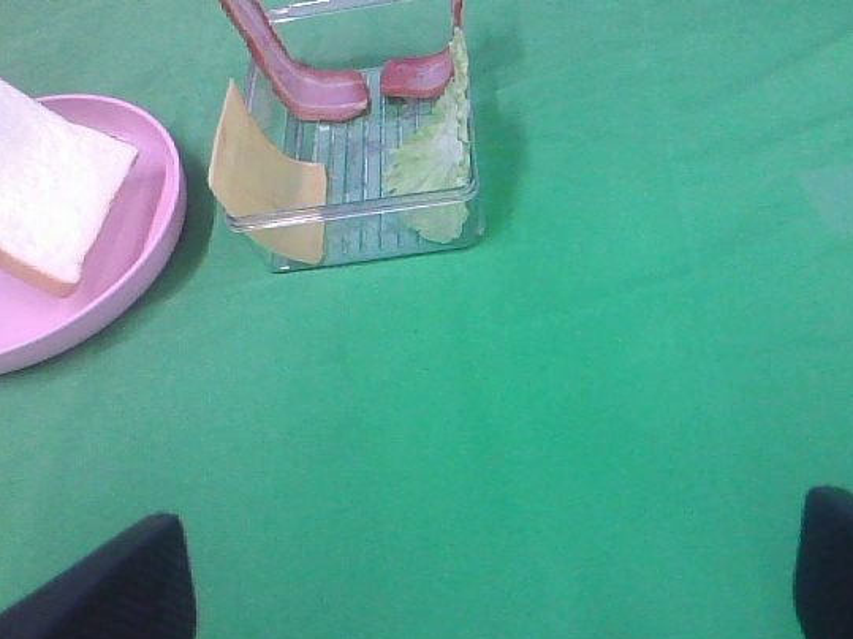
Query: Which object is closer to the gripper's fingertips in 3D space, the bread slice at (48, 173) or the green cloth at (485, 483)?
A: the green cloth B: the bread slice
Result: A: the green cloth
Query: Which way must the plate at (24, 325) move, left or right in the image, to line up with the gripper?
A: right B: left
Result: A: right
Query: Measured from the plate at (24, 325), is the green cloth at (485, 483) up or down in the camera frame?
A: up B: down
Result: B: down
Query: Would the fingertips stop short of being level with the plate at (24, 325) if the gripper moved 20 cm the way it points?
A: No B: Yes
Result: B: Yes
